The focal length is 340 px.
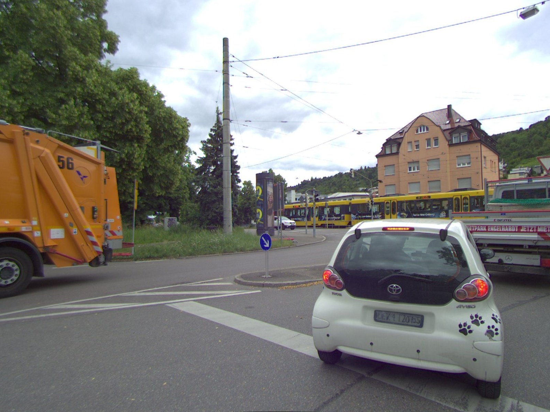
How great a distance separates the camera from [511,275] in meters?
7.77

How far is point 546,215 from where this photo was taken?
7.82m

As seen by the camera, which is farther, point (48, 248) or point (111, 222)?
point (111, 222)

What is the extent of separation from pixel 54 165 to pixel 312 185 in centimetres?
1869

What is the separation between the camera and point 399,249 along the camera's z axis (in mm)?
4027

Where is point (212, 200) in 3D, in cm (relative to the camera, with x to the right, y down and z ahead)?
(-575, -50, 3141)

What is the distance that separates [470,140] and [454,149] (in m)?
2.30

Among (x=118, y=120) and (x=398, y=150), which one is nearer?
(x=118, y=120)

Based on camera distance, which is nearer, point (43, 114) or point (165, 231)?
point (43, 114)

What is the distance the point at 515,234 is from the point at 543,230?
454mm

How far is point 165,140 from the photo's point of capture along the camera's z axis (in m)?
18.6

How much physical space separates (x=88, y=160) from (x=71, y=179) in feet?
2.26

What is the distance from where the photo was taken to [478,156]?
47.9 meters

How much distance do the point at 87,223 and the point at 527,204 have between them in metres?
10.7

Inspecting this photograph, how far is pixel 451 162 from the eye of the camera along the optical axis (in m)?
49.5

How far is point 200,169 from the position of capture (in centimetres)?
3236

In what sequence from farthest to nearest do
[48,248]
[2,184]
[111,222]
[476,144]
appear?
[476,144], [111,222], [48,248], [2,184]

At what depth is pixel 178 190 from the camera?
37.8 metres

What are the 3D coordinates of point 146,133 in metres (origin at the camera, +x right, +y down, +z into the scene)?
(-6.96, -3.81, 18.56)

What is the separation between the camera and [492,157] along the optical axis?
55769 millimetres

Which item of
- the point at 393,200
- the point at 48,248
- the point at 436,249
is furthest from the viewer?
the point at 393,200

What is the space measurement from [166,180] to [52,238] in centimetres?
1237

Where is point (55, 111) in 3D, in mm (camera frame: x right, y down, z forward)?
(-9655, -4003, 15116)
